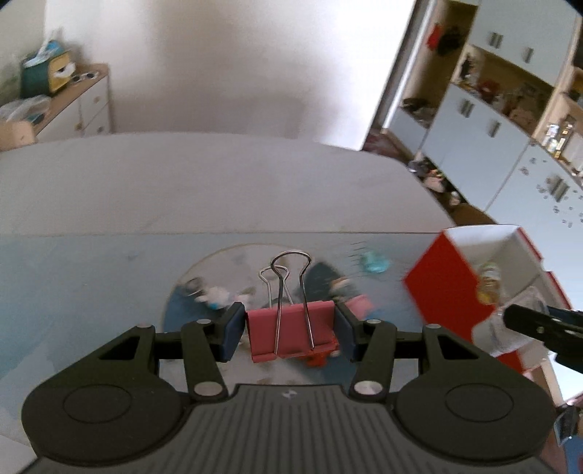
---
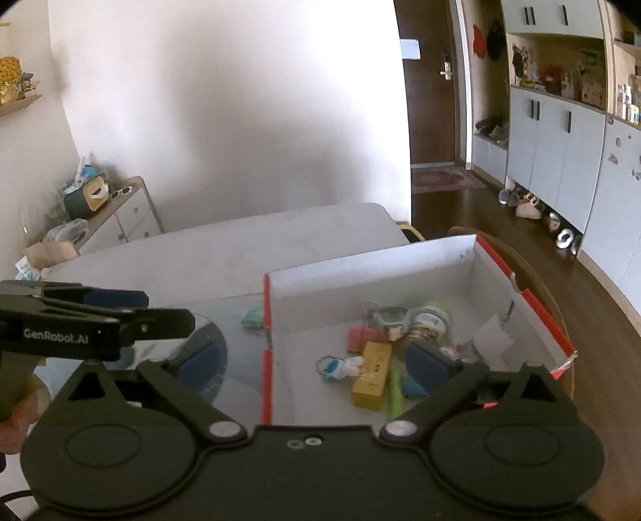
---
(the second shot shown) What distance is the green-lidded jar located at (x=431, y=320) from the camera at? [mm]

332 millimeters

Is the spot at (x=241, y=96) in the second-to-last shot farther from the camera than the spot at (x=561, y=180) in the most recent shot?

No

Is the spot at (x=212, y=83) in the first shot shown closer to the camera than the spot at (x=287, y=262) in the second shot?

No

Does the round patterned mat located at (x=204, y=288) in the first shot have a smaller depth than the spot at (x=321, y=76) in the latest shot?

Yes

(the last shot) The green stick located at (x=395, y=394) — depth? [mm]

295 millimeters

